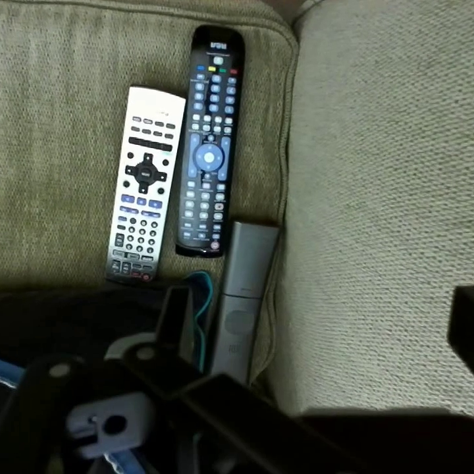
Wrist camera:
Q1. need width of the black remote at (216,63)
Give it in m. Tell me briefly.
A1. Roughly 0.049 m.

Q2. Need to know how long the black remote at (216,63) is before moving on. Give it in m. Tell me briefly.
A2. Somewhere around 0.211 m.

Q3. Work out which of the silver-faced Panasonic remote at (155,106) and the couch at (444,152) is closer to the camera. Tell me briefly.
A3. Going with the couch.

